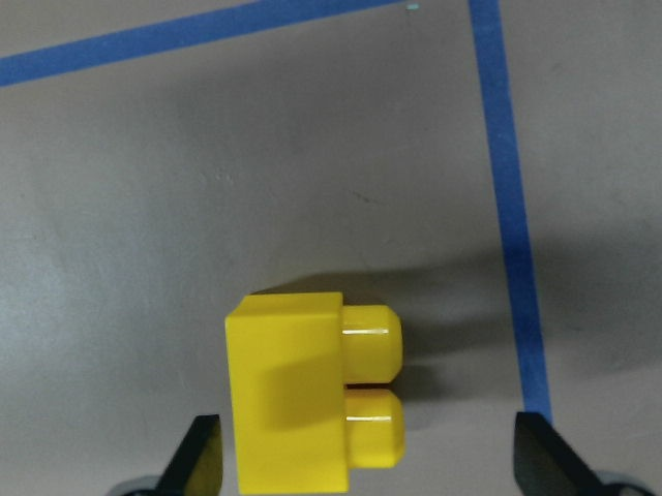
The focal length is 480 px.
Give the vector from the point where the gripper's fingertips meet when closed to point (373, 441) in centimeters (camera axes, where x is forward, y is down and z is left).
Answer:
(0.2, 0.7, -0.1)

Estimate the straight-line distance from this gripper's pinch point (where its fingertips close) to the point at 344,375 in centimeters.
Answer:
1.8

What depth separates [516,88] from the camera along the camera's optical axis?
16.8cm

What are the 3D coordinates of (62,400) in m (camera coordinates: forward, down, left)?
(0.196, 0.062, 0.111)

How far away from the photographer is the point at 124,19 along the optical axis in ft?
0.565

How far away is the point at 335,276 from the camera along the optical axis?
18.2cm

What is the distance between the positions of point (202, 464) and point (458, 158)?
12.8cm

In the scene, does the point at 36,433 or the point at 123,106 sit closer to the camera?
the point at 123,106

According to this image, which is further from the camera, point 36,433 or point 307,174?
point 36,433

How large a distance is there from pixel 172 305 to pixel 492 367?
12.6cm

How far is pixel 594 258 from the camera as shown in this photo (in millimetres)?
175

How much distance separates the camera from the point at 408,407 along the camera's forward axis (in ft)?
0.617

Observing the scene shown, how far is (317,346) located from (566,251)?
0.321ft

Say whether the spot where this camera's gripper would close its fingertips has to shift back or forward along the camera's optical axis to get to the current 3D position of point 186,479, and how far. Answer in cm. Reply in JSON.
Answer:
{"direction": "back", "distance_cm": 4.9}

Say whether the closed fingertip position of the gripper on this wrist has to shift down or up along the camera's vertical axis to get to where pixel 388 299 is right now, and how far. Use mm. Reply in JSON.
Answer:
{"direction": "up", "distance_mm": 39}

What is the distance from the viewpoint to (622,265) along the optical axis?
0.575ft

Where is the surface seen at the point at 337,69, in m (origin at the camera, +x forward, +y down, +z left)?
(0.171, -0.064, -0.001)

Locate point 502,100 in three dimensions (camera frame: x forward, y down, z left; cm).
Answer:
(16.9, -5.3, -5.9)

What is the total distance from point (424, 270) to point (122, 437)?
0.140 meters

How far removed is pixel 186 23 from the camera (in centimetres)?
17.1

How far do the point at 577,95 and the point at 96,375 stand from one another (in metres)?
0.211

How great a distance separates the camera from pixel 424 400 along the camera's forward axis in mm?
187

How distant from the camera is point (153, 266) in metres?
0.185
